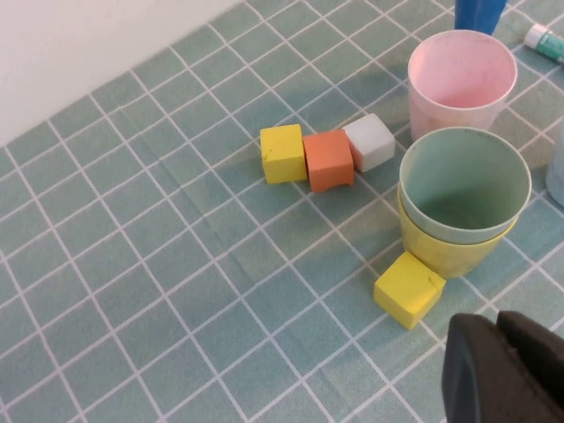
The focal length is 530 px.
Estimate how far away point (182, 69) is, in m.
0.58
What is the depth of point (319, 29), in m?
0.58
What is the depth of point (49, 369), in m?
0.43
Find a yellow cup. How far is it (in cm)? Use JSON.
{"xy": [451, 260], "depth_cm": 36.6}
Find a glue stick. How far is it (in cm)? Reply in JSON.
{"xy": [541, 39], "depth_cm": 50.6}
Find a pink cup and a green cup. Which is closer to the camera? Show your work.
Pink cup: pixel (461, 70), depth ≈ 44.3 cm
Green cup: pixel (464, 180), depth ≈ 39.4 cm
Compare the depths: 39.4 < 44.3
Closer to the camera: green cup
